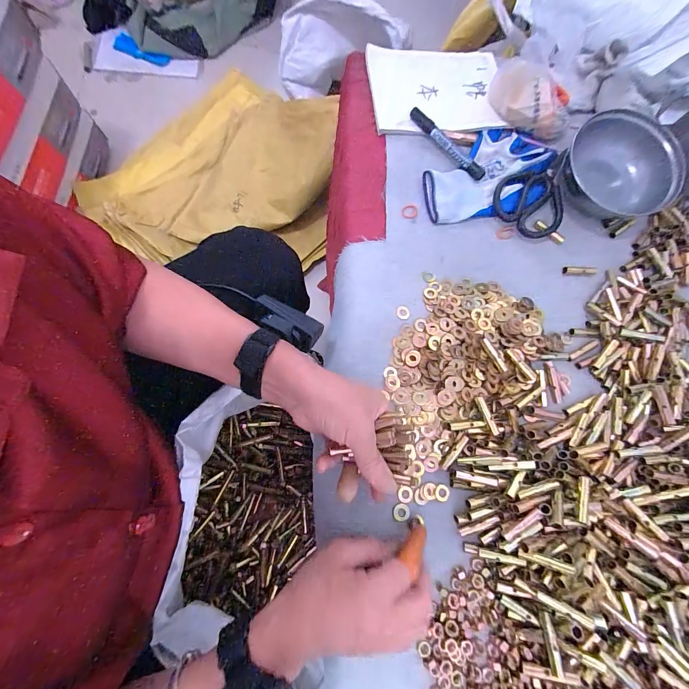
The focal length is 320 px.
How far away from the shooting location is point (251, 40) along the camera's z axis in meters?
0.873

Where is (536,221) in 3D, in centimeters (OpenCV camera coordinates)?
(25.5, -16.4, 42.7)

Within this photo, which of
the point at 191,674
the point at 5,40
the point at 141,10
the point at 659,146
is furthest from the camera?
the point at 141,10

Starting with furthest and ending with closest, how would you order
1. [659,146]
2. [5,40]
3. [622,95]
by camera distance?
[5,40]
[622,95]
[659,146]

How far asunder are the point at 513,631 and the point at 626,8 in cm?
78.6

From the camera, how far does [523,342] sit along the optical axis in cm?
37.8

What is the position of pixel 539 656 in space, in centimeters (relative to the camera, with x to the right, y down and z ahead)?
(17.8, 28.4, 29.2)

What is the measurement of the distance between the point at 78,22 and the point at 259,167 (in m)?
0.628

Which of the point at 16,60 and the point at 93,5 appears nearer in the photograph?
the point at 16,60

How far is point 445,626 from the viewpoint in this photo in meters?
0.305

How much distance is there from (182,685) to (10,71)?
91.4 cm

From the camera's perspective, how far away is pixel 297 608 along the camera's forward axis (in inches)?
10.21

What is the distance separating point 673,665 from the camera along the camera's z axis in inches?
11.15

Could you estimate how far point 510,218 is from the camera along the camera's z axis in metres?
0.422

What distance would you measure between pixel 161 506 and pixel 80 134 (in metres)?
0.835

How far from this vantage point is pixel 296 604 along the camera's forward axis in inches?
10.28

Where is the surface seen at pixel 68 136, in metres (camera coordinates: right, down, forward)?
(-0.582, -0.440, 0.678)

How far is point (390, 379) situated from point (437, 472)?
111 millimetres

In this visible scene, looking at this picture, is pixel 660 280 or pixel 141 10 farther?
pixel 141 10

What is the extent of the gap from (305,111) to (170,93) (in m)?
0.452

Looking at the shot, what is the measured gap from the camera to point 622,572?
0.305m

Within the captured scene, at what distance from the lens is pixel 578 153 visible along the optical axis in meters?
0.434

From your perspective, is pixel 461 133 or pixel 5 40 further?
pixel 5 40
